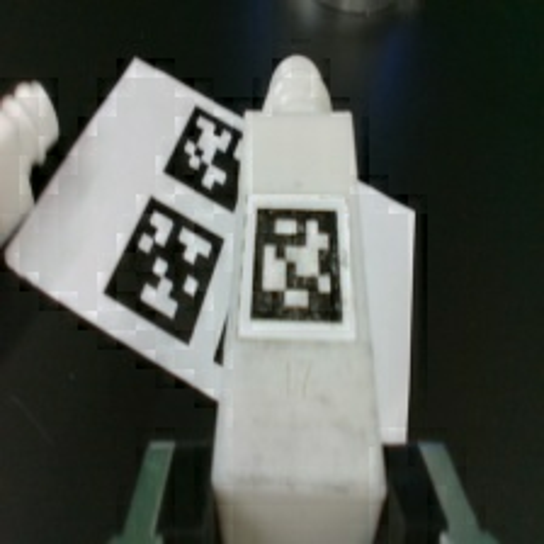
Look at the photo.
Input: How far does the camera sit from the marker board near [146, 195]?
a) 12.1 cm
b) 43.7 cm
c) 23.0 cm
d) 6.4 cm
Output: c) 23.0 cm
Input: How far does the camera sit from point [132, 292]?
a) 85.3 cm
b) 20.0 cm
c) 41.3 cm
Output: b) 20.0 cm
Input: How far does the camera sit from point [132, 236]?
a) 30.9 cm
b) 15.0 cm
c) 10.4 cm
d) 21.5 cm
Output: d) 21.5 cm
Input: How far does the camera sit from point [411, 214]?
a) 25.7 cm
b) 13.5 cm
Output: a) 25.7 cm
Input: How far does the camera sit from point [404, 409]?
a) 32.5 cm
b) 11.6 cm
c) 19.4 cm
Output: c) 19.4 cm
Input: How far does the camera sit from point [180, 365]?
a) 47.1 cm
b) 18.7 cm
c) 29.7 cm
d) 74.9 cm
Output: b) 18.7 cm
